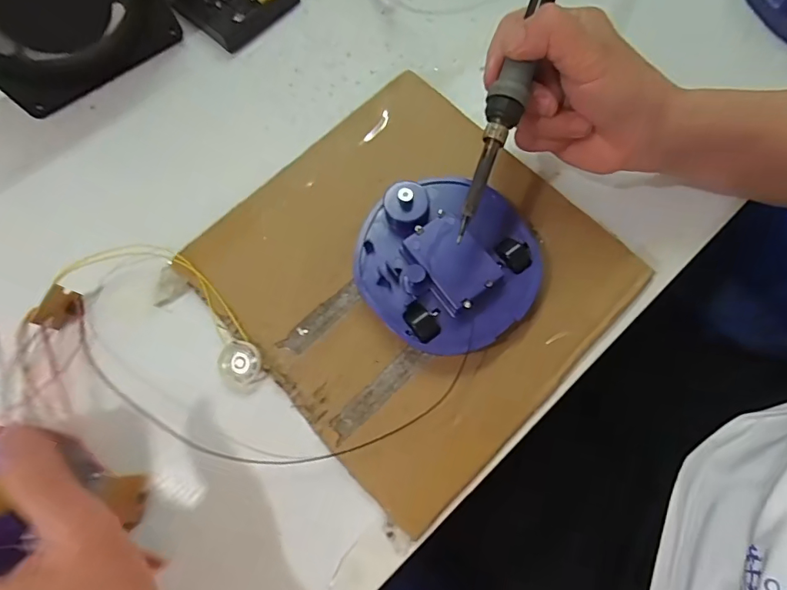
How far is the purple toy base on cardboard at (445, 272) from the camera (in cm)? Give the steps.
Edge pixels: (353, 267), (543, 267)
True size ≈ 11.7 cm
Apparent size = 543 − 353 = 190 px
Focal length ≈ 490 px
Distance = focal length × true size / apparent size = 490 × 11.7 / 190 = 30.2 cm
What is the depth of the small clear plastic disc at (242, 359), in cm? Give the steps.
Edge pixels: (241, 340), (241, 385)
True size ≈ 2.7 cm
Apparent size = 385 − 340 = 45 px
Distance = focal length × true size / apparent size = 490 × 2.7 / 45 = 29.4 cm
